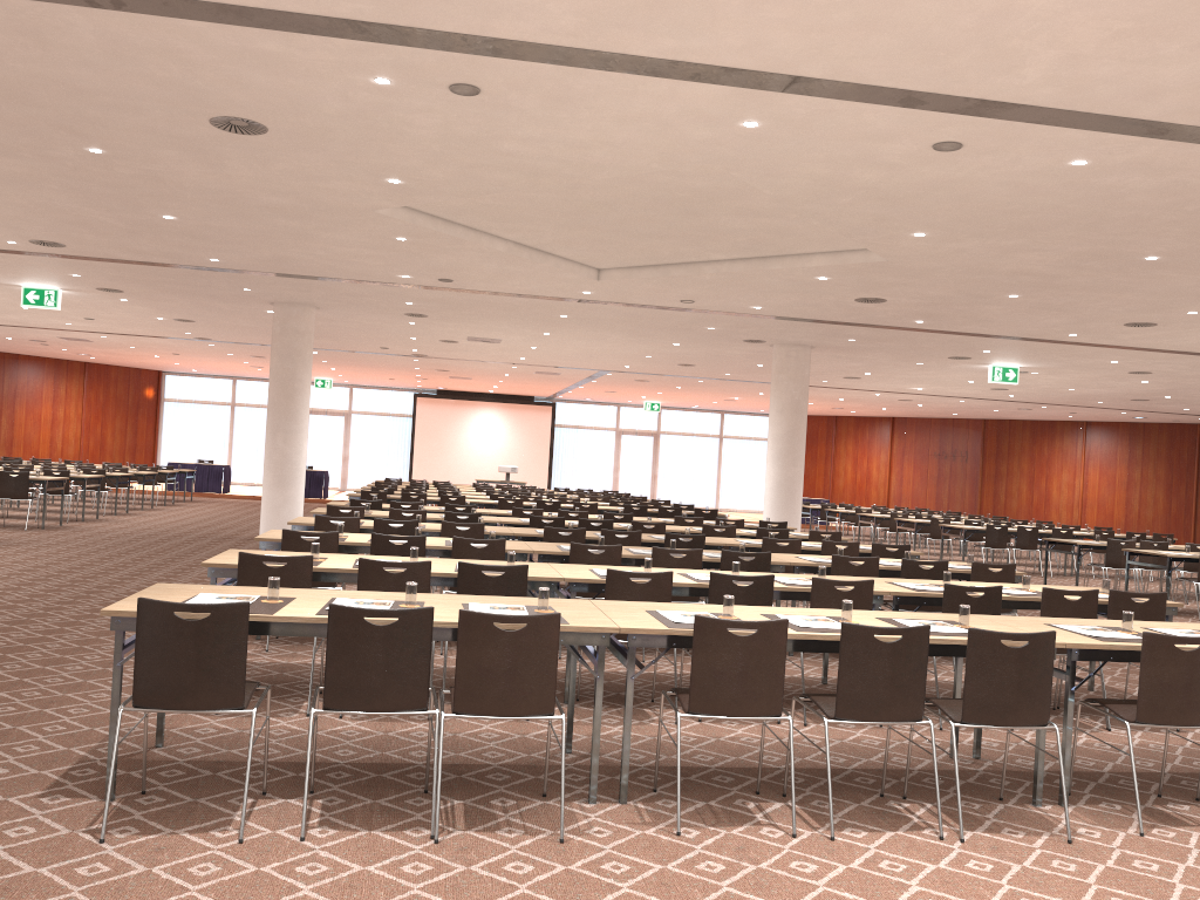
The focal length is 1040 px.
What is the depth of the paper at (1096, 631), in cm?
567.3
